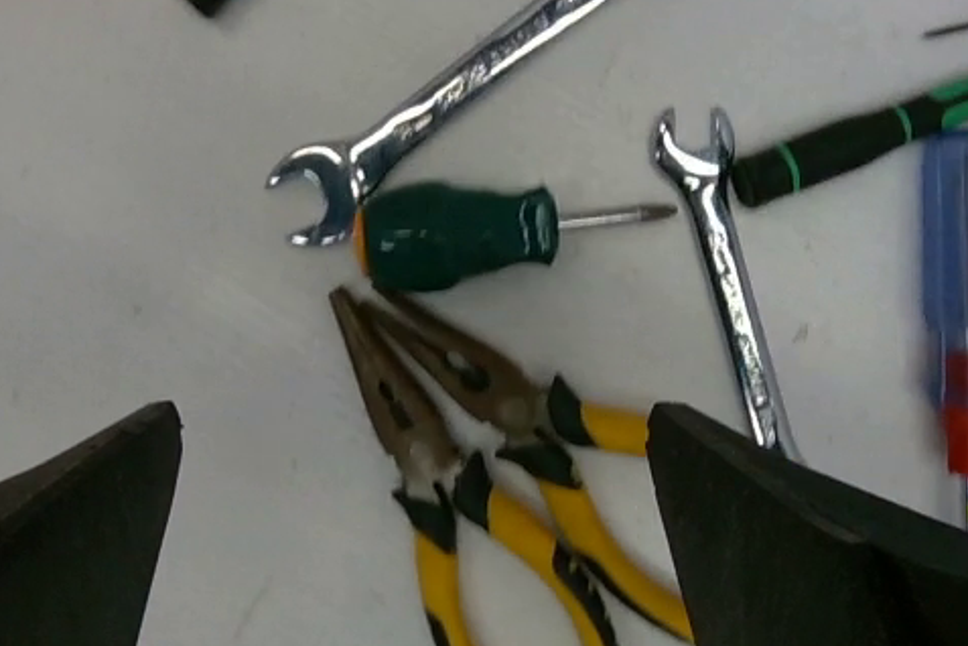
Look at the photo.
To get the short wrench near column 731, row 305 over to the blue-red screwdriver near column 962, row 254, would it have to go right or left in the image?
right

Does the distance from the fingertips to the long wrench near column 502, row 31, in a straight line, come to more than 90 mm? Reply YES or NO.
YES

Ignoring left and right, is the long wrench near column 502, row 31 up or down from the short wrench near column 731, row 305 in the picture?
up

In the image, to move the blue-red screwdriver near column 962, row 254 to the long wrench near column 502, row 31, is the direction down or up?
up

